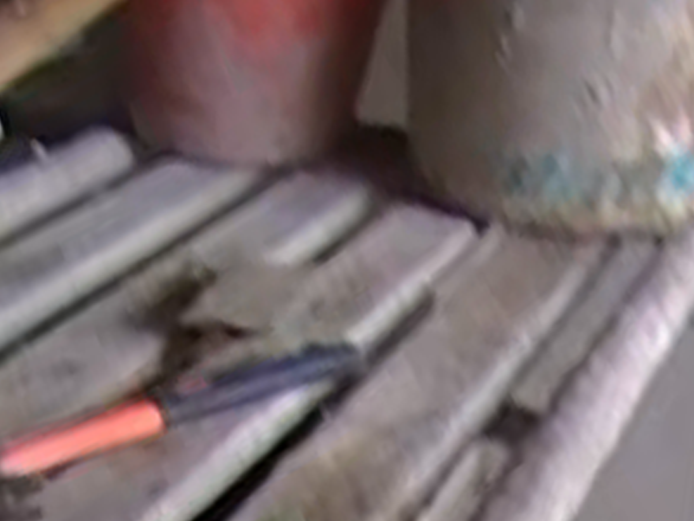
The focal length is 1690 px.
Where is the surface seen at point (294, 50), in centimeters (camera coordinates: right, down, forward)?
(-3.9, -15.6, 126.3)

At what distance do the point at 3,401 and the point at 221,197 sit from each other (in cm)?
40.2

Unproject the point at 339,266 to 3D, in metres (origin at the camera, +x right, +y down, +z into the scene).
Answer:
(-0.005, 0.004, 1.145)

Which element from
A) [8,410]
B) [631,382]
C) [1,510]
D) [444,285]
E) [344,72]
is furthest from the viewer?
[344,72]

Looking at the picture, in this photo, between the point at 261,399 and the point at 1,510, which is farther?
the point at 261,399

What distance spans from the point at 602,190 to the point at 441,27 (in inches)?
6.35

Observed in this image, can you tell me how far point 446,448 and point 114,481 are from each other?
0.19m

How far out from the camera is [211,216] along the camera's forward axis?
1.24m

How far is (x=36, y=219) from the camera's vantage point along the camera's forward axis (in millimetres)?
1212

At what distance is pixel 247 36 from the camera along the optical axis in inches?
47.39

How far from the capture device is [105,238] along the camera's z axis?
3.902 ft

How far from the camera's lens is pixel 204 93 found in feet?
4.49

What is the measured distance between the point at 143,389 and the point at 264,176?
38.4 centimetres

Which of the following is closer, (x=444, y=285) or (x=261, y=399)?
(x=261, y=399)

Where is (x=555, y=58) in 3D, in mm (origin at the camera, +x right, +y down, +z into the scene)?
(143, -139, 1165)

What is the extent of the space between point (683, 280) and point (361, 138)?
354 mm

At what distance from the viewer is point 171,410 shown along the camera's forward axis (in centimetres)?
87.1

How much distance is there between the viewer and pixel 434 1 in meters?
1.20

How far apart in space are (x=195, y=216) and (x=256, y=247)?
83 mm

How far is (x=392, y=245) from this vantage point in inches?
46.95

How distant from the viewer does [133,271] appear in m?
1.14

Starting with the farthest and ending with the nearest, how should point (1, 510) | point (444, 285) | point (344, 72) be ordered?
1. point (344, 72)
2. point (444, 285)
3. point (1, 510)

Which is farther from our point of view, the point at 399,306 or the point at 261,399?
the point at 399,306
